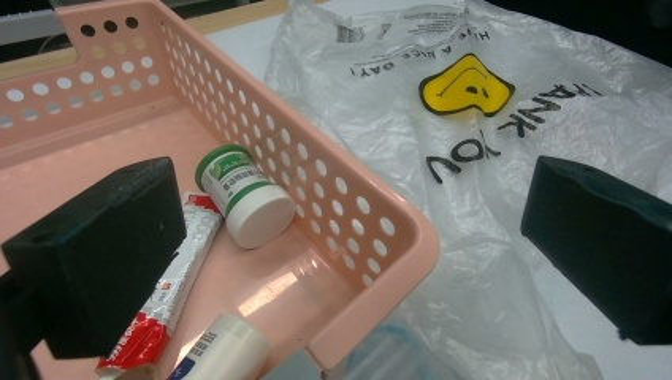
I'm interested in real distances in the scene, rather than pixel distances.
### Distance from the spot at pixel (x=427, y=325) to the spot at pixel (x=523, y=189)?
Around 14.3 cm, point to point.

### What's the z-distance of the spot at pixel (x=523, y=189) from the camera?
Looks like 26.5 cm.

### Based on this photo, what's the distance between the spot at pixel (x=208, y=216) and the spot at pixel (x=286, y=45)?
That's roughly 26.7 cm.

